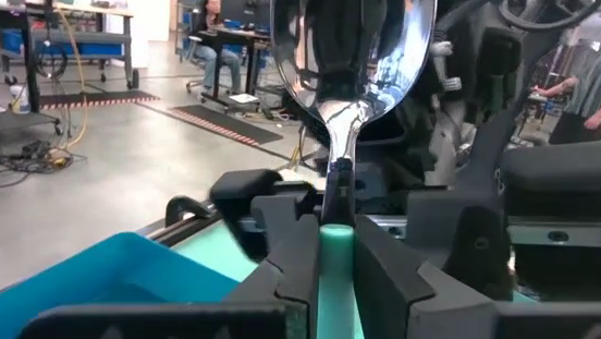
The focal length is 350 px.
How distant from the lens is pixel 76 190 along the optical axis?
7.638 ft

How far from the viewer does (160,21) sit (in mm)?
5574

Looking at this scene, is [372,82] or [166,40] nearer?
[372,82]

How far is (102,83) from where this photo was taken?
463.9 cm

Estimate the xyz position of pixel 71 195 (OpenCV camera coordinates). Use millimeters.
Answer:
(-1467, 167, 2247)

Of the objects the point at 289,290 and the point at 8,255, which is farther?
the point at 8,255

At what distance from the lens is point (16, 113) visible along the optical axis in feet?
9.970

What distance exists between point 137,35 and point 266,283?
18.941 feet

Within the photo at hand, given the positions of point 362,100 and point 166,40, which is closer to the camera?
point 362,100

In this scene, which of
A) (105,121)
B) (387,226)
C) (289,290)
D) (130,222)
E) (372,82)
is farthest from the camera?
(105,121)

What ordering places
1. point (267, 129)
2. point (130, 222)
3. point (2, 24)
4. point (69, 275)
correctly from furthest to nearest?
point (267, 129), point (2, 24), point (130, 222), point (69, 275)

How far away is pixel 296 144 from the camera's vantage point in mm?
3832

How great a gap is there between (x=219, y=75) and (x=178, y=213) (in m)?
4.571

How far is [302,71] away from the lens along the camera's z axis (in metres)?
0.128

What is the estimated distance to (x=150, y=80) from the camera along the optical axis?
527.8 centimetres

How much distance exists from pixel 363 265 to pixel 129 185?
2.688 metres

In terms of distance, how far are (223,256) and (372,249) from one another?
0.458 meters

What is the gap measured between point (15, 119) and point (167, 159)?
1314 millimetres

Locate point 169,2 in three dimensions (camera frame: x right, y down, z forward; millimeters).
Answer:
(-2083, -2646, 5567)

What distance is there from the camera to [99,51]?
13.801 feet

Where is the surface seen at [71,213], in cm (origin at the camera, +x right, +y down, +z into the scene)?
(-135.5, 25.8, 207.5)

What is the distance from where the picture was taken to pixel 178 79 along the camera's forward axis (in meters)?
5.565

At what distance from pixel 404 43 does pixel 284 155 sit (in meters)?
3.361
